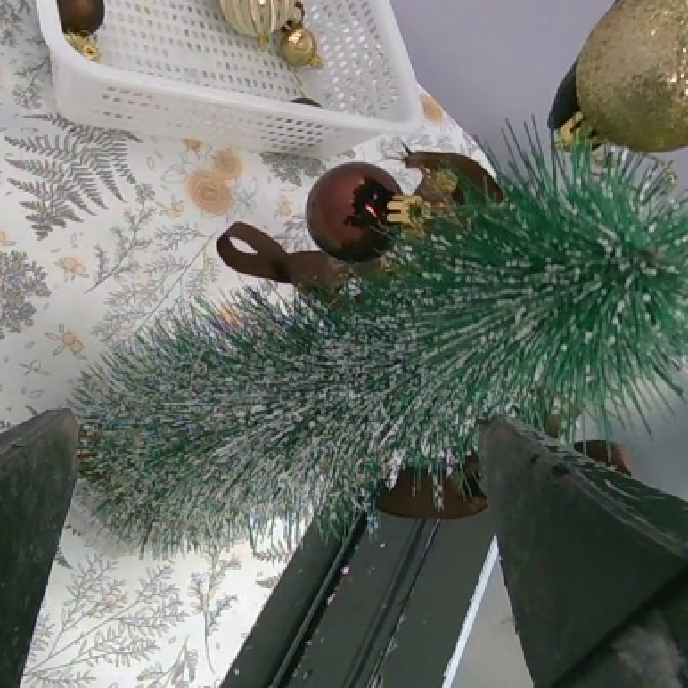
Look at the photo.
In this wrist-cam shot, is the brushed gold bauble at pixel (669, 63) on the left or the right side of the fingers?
right
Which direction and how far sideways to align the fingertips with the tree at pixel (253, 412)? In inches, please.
0.4 left
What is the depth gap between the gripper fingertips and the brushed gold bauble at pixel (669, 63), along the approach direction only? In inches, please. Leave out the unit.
2.3
